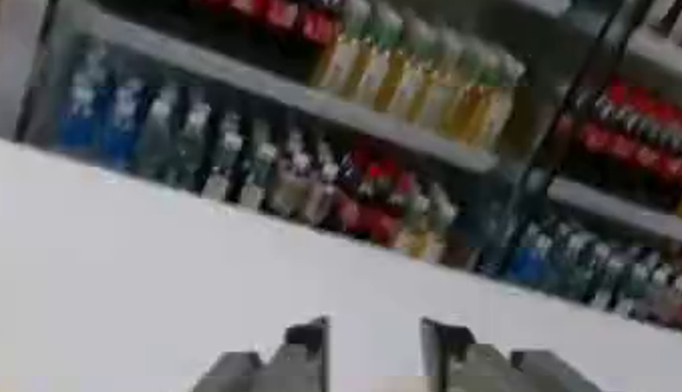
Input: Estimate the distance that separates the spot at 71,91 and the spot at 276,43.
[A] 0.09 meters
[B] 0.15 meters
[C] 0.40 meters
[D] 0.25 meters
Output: C
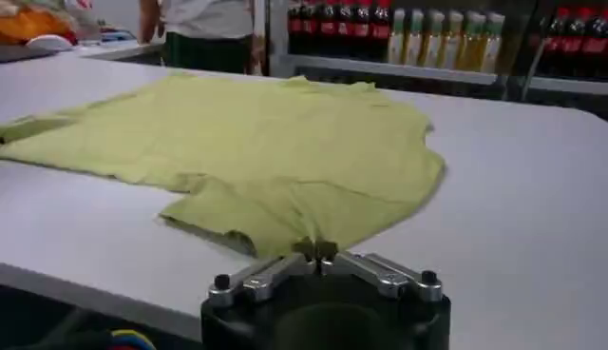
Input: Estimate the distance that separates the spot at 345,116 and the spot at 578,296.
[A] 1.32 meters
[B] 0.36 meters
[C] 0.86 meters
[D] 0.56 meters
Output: B
